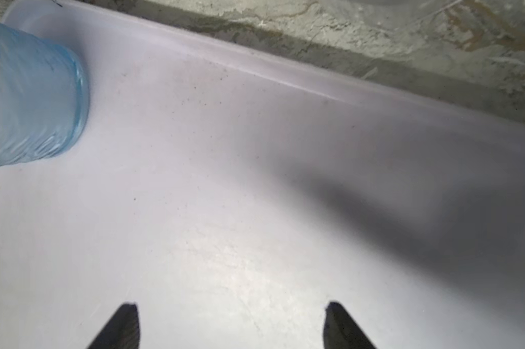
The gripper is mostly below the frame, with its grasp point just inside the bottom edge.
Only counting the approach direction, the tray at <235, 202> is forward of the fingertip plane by 0.068 metres.
